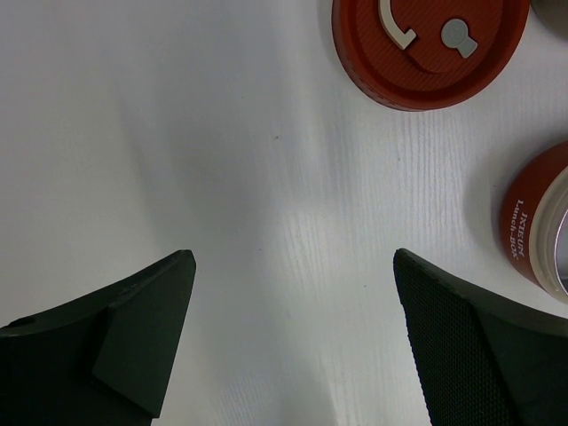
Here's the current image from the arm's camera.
For the red lid at 419,55, what's the left/right correction for the gripper?
(A) left 8 centimetres
(B) right 8 centimetres
=> B
Can you tell how far the red lid at 419,55 is from the camera?
(A) 41 centimetres
(B) 21 centimetres
=> B
